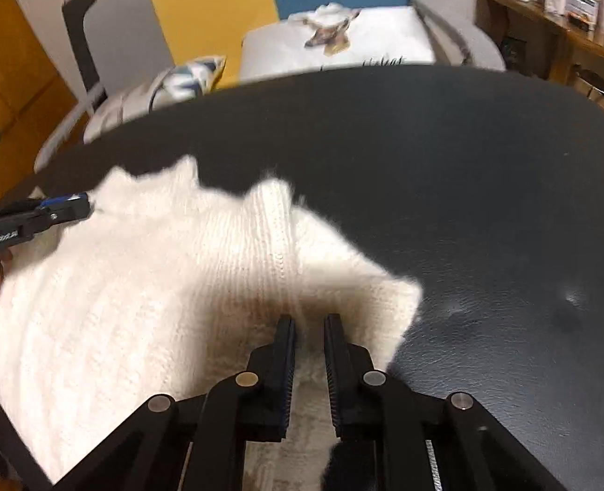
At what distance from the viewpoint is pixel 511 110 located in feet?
0.70

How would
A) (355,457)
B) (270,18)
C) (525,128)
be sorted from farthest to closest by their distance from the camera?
(270,18), (525,128), (355,457)

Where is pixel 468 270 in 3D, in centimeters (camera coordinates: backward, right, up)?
(-14.8, 9.7, -1.4)

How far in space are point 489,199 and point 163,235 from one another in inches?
9.14

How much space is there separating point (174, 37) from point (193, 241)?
36.52 inches

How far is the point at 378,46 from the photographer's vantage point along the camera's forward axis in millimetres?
506

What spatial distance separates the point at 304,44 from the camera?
0.55 metres

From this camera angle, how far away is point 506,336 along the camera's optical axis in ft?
0.40

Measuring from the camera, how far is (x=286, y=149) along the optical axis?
0.773 feet

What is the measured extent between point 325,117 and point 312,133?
0.084 ft

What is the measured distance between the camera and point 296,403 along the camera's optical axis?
0.388 ft

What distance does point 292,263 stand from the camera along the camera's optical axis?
0.473 ft

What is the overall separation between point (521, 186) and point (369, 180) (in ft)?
0.40

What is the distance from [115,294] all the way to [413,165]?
0.771 ft

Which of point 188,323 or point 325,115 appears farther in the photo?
point 325,115

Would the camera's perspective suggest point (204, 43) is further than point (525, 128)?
Yes

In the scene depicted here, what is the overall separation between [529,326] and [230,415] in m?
0.16

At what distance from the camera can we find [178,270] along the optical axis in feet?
0.54

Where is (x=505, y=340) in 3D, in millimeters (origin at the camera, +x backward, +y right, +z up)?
(-121, 111, -51)

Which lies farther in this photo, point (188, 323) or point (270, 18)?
point (270, 18)

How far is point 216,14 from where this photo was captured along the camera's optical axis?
641mm

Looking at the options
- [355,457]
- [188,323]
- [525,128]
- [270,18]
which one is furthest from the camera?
[270,18]

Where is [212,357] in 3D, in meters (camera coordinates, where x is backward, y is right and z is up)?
(-0.130, -0.044, -0.055)
